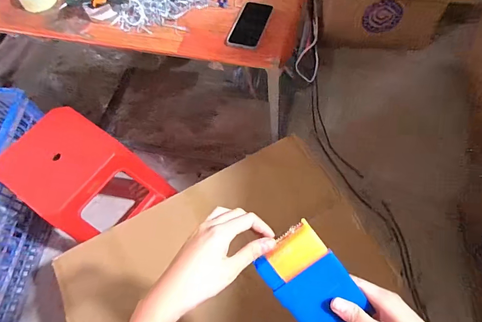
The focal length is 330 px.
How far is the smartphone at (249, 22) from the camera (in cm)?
83.3
